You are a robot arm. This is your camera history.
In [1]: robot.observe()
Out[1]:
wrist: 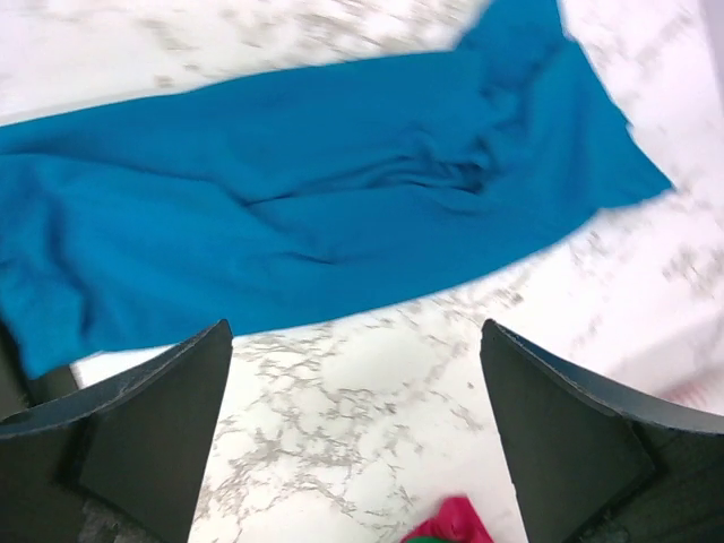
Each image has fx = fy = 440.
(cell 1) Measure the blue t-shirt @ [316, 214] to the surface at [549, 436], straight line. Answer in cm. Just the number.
30.1
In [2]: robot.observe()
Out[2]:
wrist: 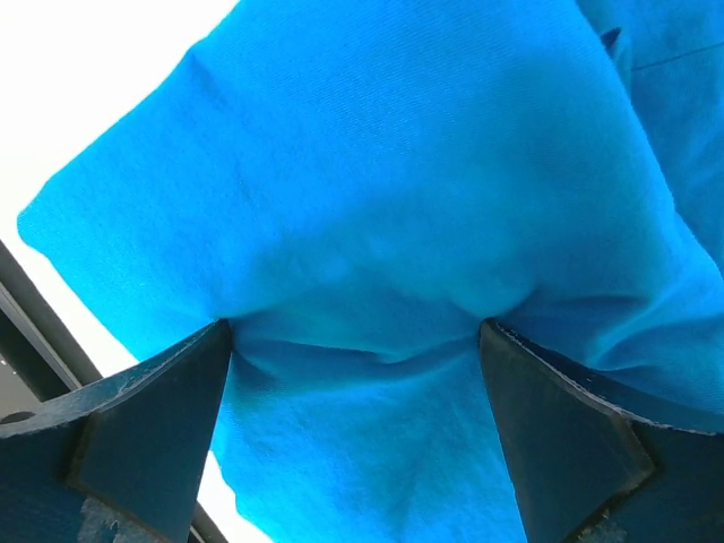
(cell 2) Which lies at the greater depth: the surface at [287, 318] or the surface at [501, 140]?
surface at [287, 318]
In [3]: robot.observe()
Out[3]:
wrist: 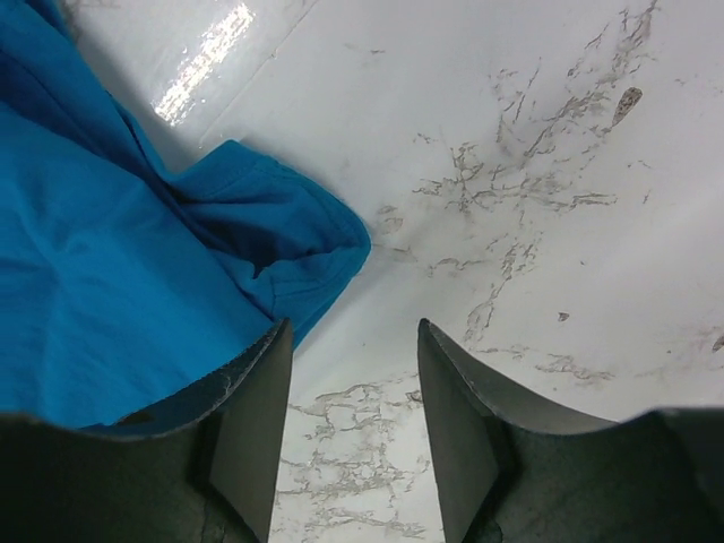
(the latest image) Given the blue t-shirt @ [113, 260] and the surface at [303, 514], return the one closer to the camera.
blue t-shirt @ [113, 260]
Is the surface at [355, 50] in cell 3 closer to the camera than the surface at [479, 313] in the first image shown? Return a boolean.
True
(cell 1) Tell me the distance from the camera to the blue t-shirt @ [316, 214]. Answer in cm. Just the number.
37.4
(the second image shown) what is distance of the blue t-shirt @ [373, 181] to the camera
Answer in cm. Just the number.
11.4
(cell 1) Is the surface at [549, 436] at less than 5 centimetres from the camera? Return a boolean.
False
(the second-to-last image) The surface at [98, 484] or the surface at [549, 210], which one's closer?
surface at [98, 484]
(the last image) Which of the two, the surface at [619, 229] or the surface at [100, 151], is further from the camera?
surface at [619, 229]
